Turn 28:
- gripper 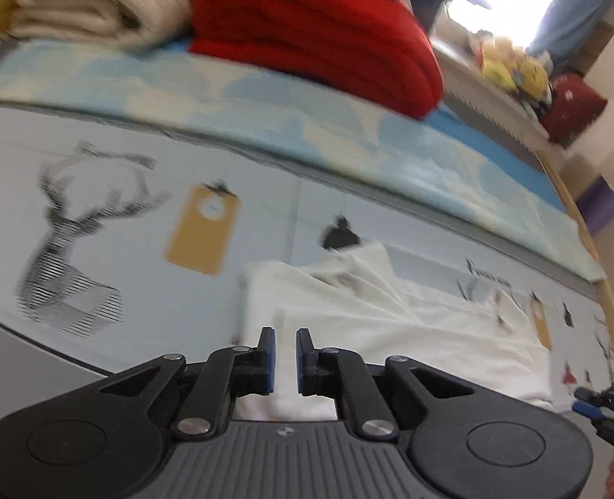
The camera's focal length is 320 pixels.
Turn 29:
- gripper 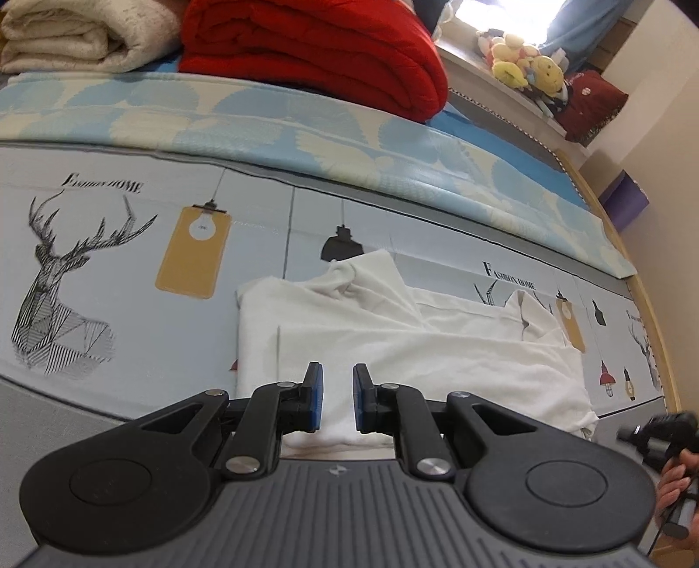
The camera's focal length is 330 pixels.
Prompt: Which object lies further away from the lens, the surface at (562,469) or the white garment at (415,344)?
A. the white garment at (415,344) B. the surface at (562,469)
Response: A. the white garment at (415,344)

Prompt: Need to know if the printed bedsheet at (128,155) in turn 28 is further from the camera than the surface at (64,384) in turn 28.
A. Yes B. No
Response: A. Yes

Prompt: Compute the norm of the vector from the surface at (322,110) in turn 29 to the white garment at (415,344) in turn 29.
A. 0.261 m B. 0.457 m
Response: B. 0.457 m

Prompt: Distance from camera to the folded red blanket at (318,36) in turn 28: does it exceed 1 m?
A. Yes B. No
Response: B. No

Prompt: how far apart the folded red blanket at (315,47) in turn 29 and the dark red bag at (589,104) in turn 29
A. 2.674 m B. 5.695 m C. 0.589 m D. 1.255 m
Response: D. 1.255 m

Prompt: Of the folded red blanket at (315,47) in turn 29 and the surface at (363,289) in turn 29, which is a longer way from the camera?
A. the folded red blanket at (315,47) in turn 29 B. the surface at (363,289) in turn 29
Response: A. the folded red blanket at (315,47) in turn 29

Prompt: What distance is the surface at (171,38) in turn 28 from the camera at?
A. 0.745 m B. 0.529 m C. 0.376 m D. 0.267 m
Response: B. 0.529 m

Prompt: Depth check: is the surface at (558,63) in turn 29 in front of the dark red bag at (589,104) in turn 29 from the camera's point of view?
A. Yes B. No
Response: B. No

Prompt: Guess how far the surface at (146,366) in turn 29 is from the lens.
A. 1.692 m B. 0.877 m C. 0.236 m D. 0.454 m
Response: C. 0.236 m

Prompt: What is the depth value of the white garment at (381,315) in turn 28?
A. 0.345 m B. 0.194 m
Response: A. 0.345 m

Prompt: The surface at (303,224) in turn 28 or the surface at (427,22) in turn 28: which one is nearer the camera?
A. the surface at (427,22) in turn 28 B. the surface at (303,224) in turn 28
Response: B. the surface at (303,224) in turn 28

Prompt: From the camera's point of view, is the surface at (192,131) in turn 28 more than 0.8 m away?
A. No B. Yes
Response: A. No

